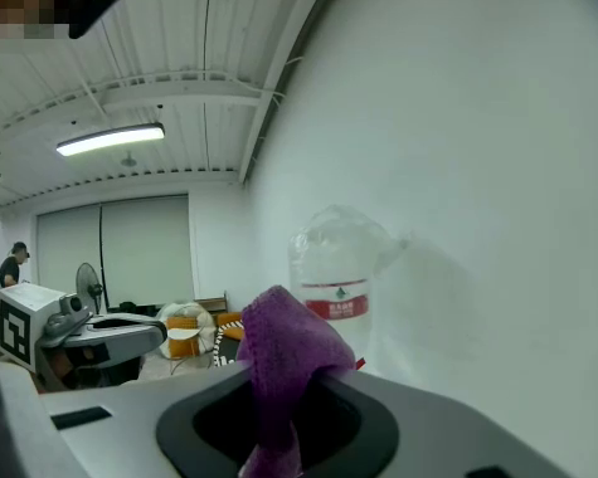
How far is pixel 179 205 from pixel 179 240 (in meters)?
0.68

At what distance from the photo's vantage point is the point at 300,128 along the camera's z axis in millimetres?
1372

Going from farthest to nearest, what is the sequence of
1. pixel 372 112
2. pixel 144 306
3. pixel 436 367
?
1. pixel 144 306
2. pixel 372 112
3. pixel 436 367

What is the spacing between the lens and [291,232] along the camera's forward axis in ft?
5.19

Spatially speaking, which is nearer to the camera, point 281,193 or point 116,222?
point 281,193

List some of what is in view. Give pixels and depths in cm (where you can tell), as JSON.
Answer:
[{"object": "cloth", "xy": [283, 356]}, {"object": "bottle", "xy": [338, 286], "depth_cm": 50.2}]

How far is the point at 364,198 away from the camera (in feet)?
2.60

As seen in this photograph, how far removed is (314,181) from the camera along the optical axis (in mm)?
1204

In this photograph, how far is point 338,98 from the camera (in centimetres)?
91.6

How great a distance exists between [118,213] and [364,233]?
13.968 ft

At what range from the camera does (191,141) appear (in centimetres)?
238.0

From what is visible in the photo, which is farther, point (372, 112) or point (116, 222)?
point (116, 222)

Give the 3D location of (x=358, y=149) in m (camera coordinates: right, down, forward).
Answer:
(0.264, -0.405, 0.813)

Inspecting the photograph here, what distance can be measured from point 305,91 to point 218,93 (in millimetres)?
844

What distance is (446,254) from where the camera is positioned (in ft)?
1.53

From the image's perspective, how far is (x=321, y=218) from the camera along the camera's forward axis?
1.803 ft

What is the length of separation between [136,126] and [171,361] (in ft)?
9.24

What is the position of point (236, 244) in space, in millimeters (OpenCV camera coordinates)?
(-1130, 87, 3318)
